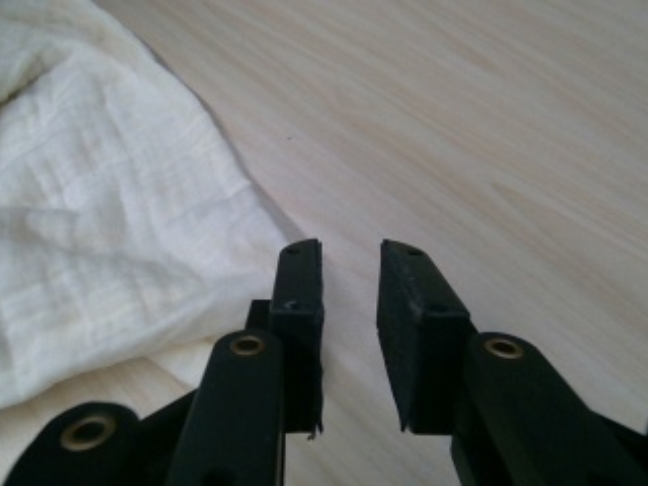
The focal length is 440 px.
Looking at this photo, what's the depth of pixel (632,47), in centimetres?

22.0 centimetres.

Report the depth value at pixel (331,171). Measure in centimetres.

18.6 centimetres.

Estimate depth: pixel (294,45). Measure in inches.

8.6 inches.

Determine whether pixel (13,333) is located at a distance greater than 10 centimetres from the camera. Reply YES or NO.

YES.

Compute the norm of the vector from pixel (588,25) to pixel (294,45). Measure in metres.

0.149 metres.

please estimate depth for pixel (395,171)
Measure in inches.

7.3 inches.

